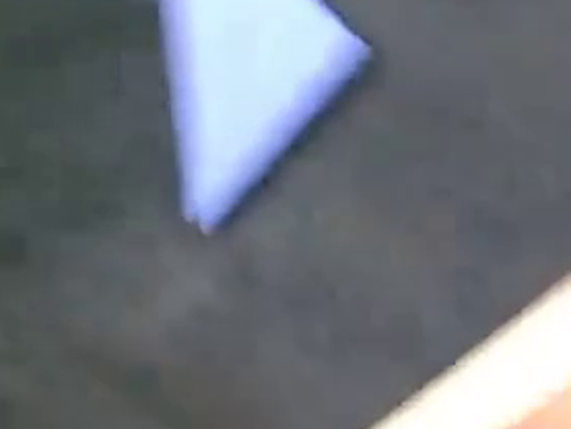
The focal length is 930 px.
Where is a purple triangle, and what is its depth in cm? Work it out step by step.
Pixel: (236, 44)
Edges: (166, 52), (350, 30)
Apparent span = sqrt((350 - 166)^2 + (52 - 30)^2) = 185 px
Physical span ≈ 3.7 cm
Depth = focal length * physical span / apparent span = 930 * 3.7 / 185 = 18.6 cm
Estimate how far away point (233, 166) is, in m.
0.191
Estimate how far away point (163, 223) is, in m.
0.193
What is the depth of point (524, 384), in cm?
20.2
